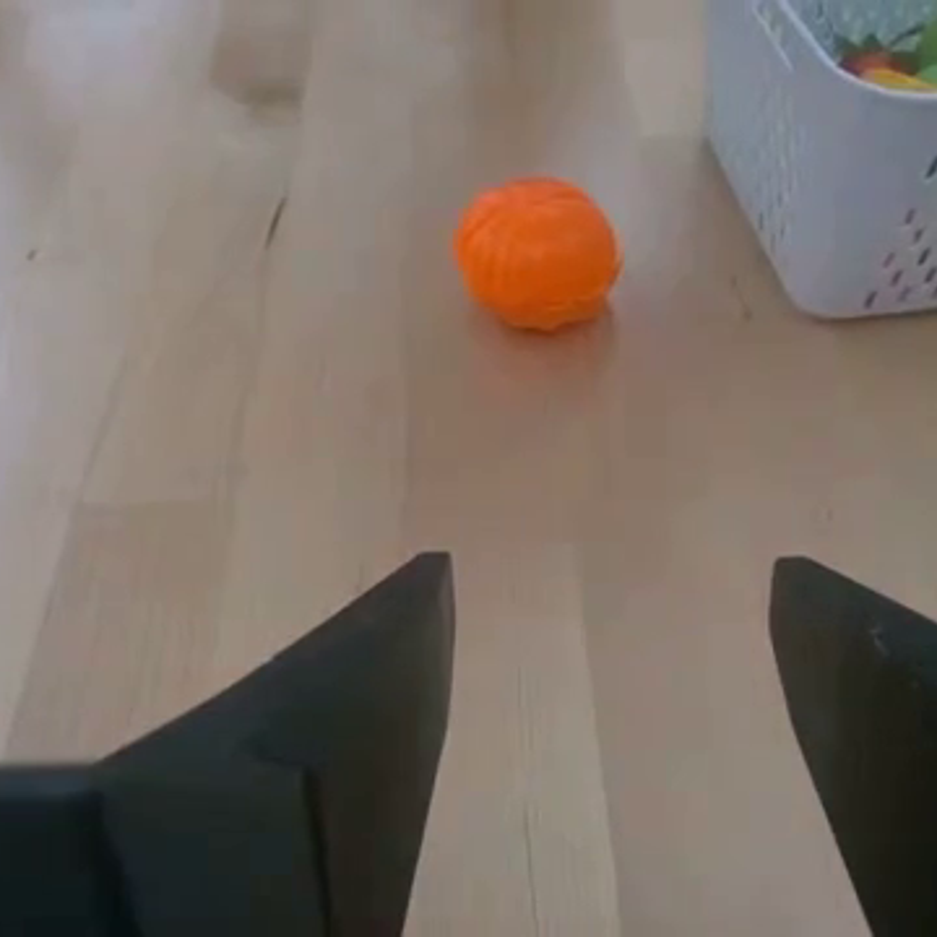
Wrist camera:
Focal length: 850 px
**Question:** Looking at the picture, what's the actual width of the orange fruit at (537,256)? Reply in plain English.
**Answer:** The width of the orange fruit at (537,256) is 4.9 cm.

